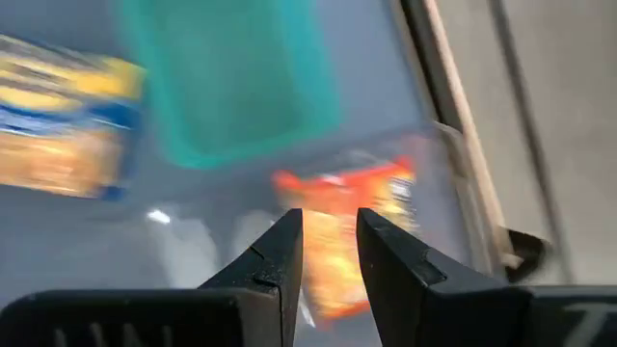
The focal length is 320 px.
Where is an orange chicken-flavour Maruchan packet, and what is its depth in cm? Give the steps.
Position in the image: (329, 196)
Opposite edges: (344, 172), (358, 312)
Size in pixels = √((358 - 344)² + (312 - 172)²) = 141 px
True size ≈ 12.1 cm
Distance = focal length × true size / size in pixels = 320 × 12.1 / 141 = 27.5 cm
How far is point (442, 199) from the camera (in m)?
0.328
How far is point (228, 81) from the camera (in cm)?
27.2
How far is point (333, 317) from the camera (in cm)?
26.8
